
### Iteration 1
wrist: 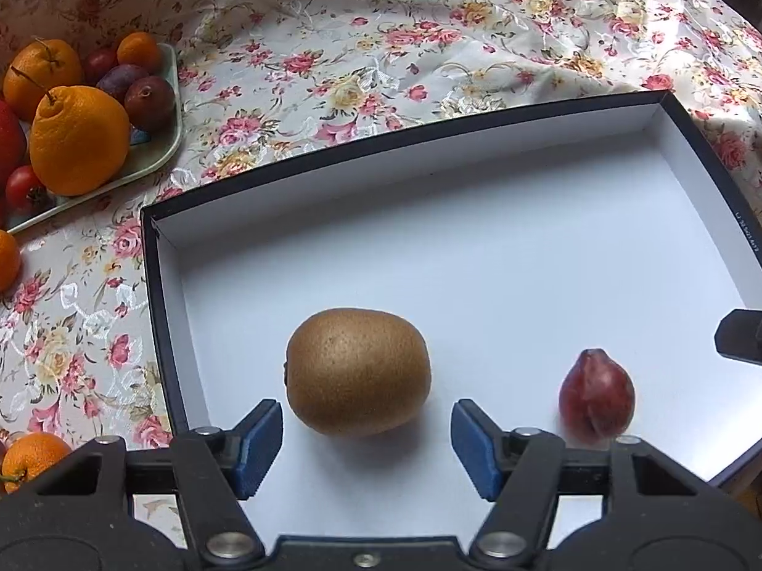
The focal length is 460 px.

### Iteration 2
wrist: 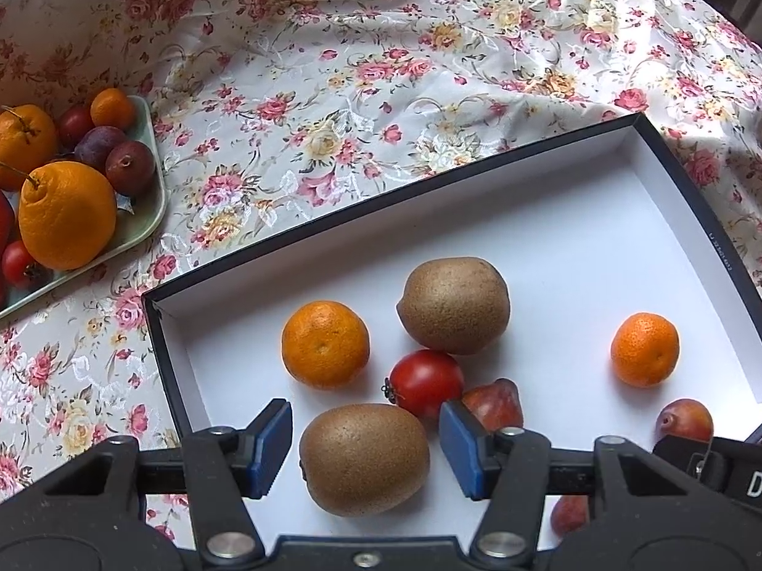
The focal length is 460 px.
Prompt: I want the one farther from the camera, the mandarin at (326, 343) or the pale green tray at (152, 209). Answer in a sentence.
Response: I think the pale green tray.

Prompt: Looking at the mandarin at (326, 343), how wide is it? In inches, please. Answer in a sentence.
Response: I'd put it at 1.7 in.

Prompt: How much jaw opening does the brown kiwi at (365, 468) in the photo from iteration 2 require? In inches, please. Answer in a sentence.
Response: I'd say 2.2 in.

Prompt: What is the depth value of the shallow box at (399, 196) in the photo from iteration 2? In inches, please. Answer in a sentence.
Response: It's about 9.3 in away.

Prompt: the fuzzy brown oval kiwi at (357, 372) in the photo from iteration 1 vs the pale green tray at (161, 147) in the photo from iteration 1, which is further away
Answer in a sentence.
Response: That would be the pale green tray.

